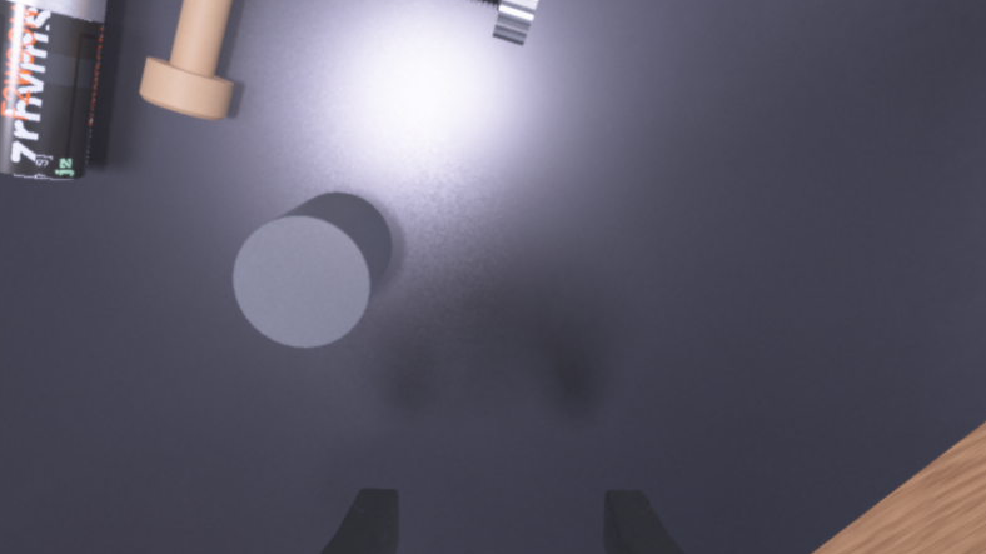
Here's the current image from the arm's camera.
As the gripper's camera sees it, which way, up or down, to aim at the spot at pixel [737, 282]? up
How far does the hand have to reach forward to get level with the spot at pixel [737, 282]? about 3.8 cm
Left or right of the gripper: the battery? left
